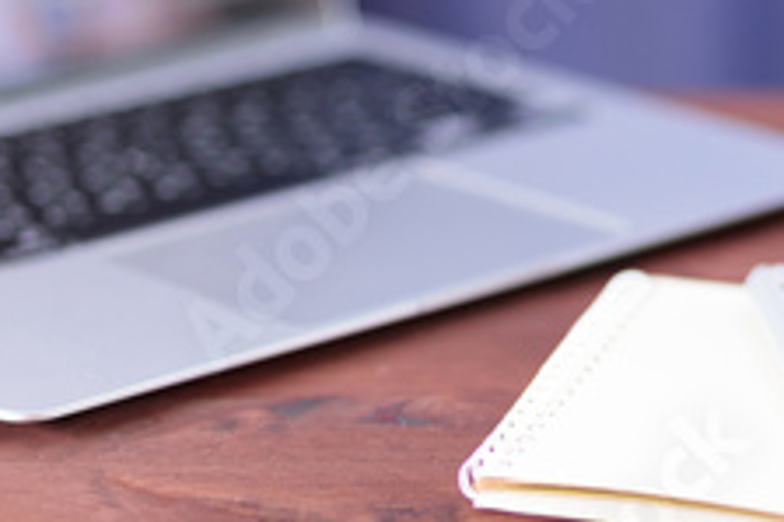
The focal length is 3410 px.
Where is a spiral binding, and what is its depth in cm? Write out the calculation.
Location: (561, 373)
Edge pixels: (463, 492), (645, 275)
Span in pixels = sqrt((645 - 463)^2 + (492 - 275)^2) = 283 px
Actual span ≈ 6.5 cm
Depth = focal length * actual span / span in pixels = 3410 * 6.5 / 283 = 78.3 cm
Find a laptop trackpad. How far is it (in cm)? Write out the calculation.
Location: (362, 257)
Edge pixels: (124, 264), (610, 218)
Span in pixels = sqrt((610 - 124)^2 + (264 - 218)^2) = 488 px
Actual span ≈ 12.1 cm
Depth = focal length * actual span / span in pixels = 3410 * 12.1 / 488 = 84.6 cm
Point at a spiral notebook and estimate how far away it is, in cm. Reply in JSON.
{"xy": [747, 432], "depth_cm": 73.4}
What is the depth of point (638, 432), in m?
0.735
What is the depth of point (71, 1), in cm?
98.6
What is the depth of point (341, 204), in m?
0.881
